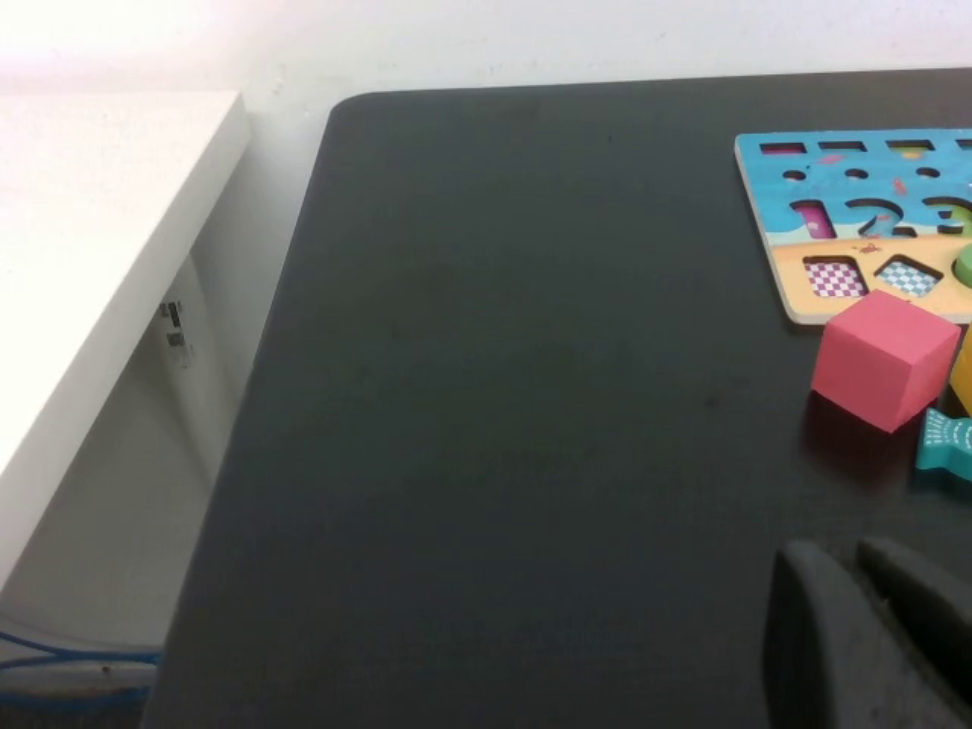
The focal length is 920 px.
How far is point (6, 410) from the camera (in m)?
0.391
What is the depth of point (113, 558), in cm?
91.8
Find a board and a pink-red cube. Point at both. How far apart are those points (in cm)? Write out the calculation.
Board: at (861, 211), depth ≈ 49.8 cm
Pink-red cube: at (886, 356), depth ≈ 36.3 cm
Difference in the image plane ≈ 9.1 cm
Depth difference = 49.8 - 36.3 = 13.5 cm
Total distance = sqrt(difference in the image plane^2 + depth difference^2) = sqrt(9.1^2 + 13.5^2) = 16.3 cm
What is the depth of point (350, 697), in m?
0.286
